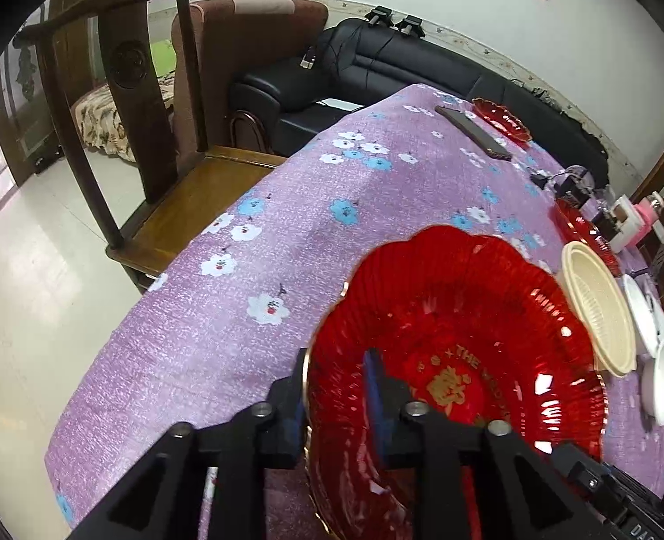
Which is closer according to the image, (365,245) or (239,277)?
(239,277)

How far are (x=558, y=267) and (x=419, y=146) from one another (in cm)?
22.2

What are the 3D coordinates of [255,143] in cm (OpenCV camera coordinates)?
(-36.0, -59.8, 115.8)

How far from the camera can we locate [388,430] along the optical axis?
0.230 ft

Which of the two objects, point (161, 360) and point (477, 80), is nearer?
point (161, 360)

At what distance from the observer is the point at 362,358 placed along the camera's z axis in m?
0.12

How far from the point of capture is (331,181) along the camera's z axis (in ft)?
0.70

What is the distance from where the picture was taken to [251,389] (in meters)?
0.12

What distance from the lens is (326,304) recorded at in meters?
0.15

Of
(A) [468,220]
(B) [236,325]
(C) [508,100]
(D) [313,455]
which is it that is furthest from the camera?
(C) [508,100]

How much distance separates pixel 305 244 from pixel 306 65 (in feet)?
4.73

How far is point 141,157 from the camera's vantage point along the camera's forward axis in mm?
431

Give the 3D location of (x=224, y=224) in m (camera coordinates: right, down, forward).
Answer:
(-0.072, -0.031, 0.173)

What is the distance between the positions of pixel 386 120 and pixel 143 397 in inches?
14.78

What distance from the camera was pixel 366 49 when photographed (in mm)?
1090

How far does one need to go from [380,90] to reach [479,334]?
1.41 meters

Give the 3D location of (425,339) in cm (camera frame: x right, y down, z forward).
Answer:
(5.5, 4.1, 15.1)

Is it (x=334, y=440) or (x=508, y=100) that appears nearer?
(x=334, y=440)

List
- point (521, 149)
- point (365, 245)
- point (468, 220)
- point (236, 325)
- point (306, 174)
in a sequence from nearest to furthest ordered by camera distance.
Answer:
point (236, 325), point (365, 245), point (306, 174), point (468, 220), point (521, 149)

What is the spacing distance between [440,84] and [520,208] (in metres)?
1.22

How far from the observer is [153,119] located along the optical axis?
1.362 ft

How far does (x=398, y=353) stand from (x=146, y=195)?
2.045 ft

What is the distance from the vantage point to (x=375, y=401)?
0.08m
